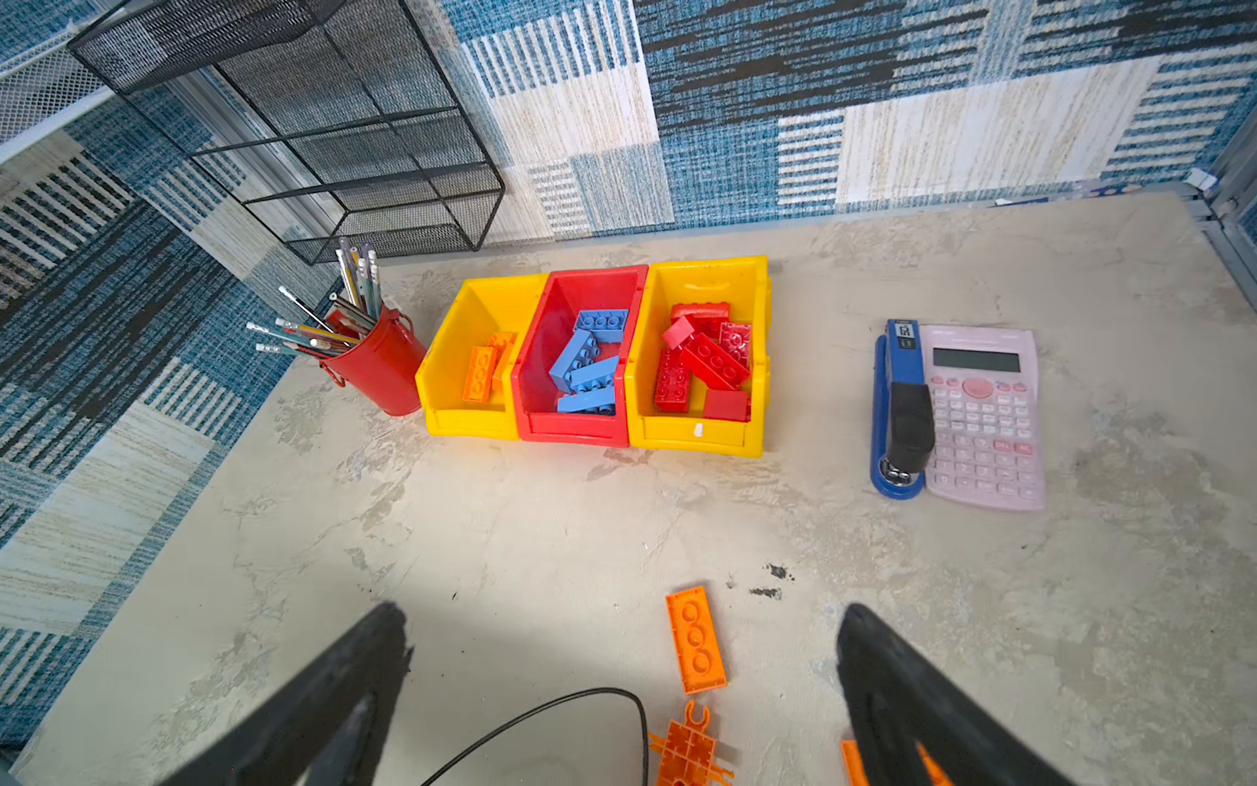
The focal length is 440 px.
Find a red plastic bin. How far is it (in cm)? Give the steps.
Location: (578, 290)
Edges: (566, 442), (585, 270)
Size in the image = sqrt((585 - 566)**2 + (442 - 270)**2) = 173 px
True size ~ 18.4 cm
Depth = focal length * true size / size in the image = 440 * 18.4 / 173 = 46.8 cm
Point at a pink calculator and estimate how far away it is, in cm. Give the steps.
Location: (984, 467)
Edges: (979, 327), (986, 506)
Size in the image = sqrt((986 - 979)**2 + (506 - 327)**2) = 179 px
True size ~ 15.1 cm
Depth = focal length * true size / size in the image = 440 * 15.1 / 179 = 37.1 cm
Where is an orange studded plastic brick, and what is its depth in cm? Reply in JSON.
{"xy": [700, 661], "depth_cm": 32.7}
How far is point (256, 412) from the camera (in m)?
0.73
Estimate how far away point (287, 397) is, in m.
0.67
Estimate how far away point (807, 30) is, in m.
0.44
